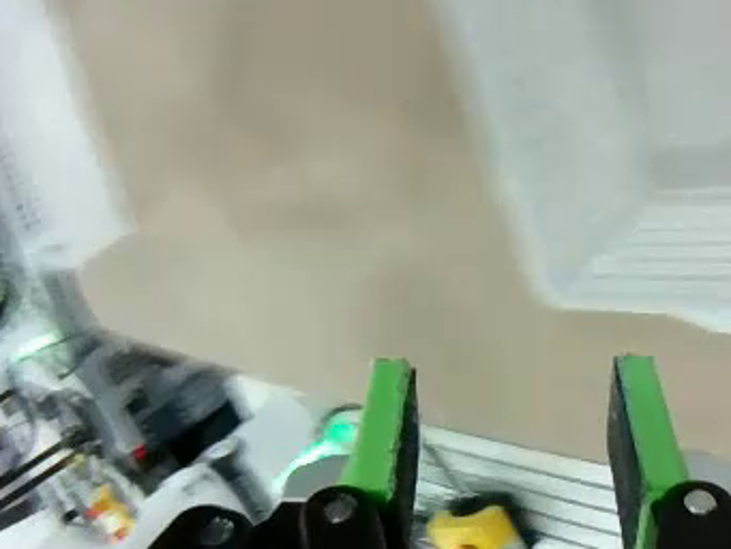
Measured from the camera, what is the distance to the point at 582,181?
297mm

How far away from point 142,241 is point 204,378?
1.47 meters

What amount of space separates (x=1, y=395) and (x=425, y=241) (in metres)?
1.88

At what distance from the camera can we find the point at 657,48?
0.29 m

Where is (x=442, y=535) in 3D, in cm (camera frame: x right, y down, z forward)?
(7.2, 26.5, 75.8)

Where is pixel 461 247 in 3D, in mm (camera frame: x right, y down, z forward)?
(53, -15, 429)

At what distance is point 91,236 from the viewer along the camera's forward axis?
71.7 centimetres

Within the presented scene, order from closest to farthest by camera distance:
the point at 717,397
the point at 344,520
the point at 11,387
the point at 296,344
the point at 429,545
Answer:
the point at 344,520, the point at 717,397, the point at 296,344, the point at 429,545, the point at 11,387

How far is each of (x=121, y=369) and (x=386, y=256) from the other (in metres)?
1.69

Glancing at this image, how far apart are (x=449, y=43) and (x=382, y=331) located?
22.0 centimetres

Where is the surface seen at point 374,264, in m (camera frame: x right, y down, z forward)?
(0.005, -0.006, 0.495)

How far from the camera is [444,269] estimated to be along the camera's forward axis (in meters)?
0.45

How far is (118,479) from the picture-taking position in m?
2.00

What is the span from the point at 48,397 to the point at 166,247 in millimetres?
1714

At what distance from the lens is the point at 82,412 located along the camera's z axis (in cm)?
199.7

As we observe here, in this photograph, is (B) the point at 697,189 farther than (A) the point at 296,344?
No

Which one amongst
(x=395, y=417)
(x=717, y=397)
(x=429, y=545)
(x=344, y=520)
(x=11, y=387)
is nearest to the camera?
(x=344, y=520)

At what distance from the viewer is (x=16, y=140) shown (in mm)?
825

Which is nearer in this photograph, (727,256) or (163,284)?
(727,256)

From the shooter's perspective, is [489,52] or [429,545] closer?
[489,52]

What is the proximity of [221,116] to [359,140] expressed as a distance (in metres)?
0.14

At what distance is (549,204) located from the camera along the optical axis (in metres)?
0.29

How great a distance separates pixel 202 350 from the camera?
770 mm
